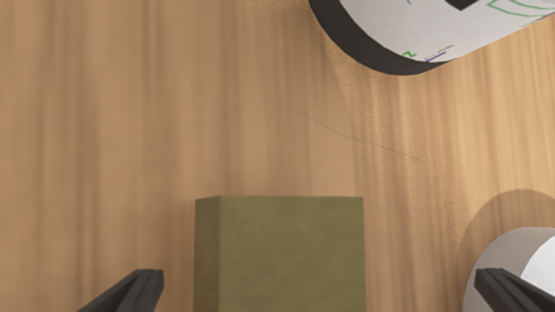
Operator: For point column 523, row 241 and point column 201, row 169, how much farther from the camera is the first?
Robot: 0.022 m
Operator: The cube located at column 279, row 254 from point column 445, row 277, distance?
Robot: 0.080 m
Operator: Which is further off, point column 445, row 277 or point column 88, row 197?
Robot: point column 445, row 277
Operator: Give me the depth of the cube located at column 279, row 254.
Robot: 0.090 m
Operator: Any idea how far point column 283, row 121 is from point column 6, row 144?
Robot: 0.073 m
